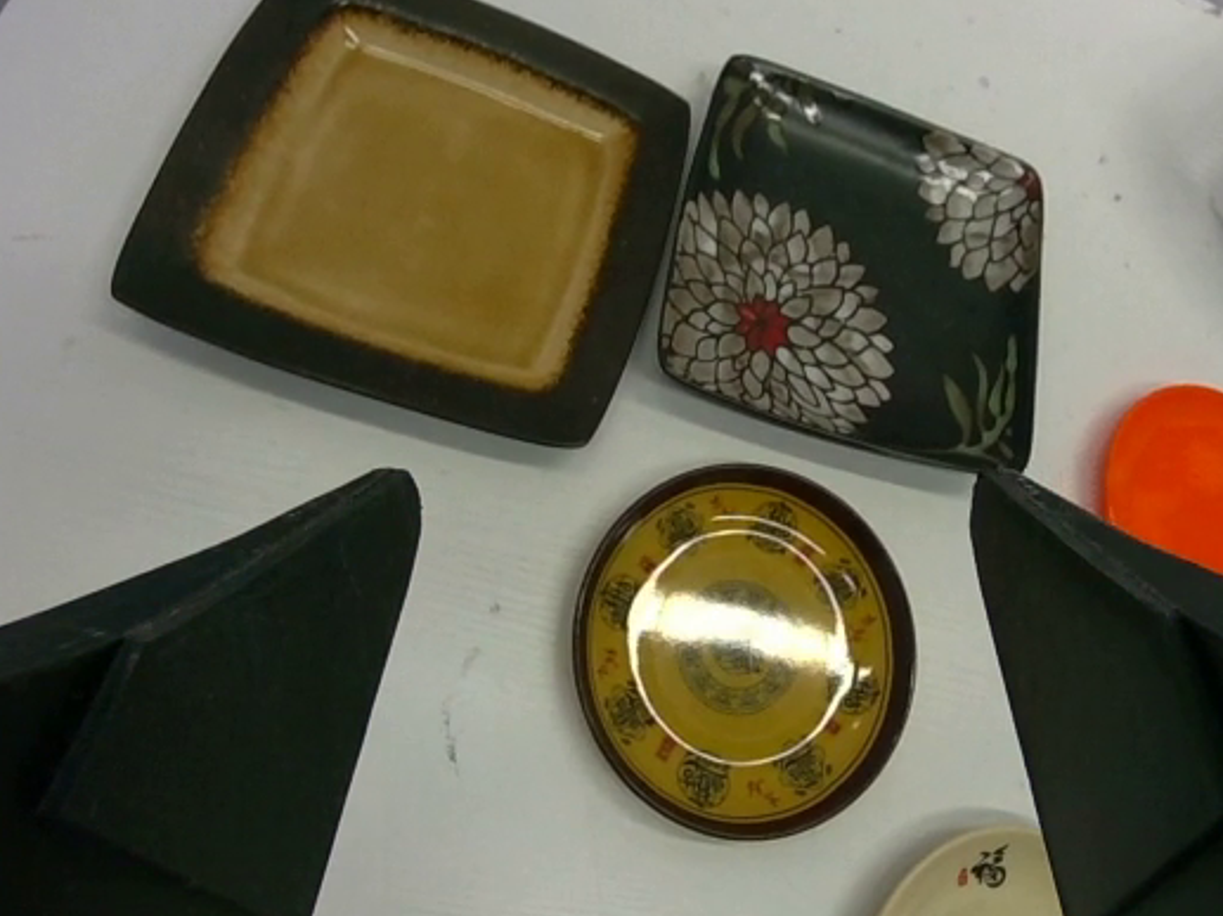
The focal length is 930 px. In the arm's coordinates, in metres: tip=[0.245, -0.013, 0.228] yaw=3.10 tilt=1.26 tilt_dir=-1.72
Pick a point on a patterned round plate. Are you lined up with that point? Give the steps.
Patterned round plate: pixel (746, 647)
Going straight down, the gripper lands at: (523, 632)
Offset right in the picture ≈ 0.092 m
Offset up in the picture ≈ -0.003 m
Picture right, in the arm's axes = (cos(yaw), sin(yaw)) = (cos(3.10), sin(3.10)) = (-0.999, 0.042)
Picture up, in the arm's axes = (-sin(yaw), cos(yaw)) = (-0.042, -0.999)
Move = offset right × picture right + offset up × picture up = 0.092 × (-0.999, 0.042) + (-0.003) × (-0.042, -0.999) = (-0.092, 0.007) m
Target = tip + move = (0.245, -0.013) + (-0.092, 0.007) = (0.153, -0.006) m
Distance to move = √((-0.092)² + 0.007²) = 0.092 m
Lined up (within 0.02 m)? 0.092 ≥ 0.02, so no
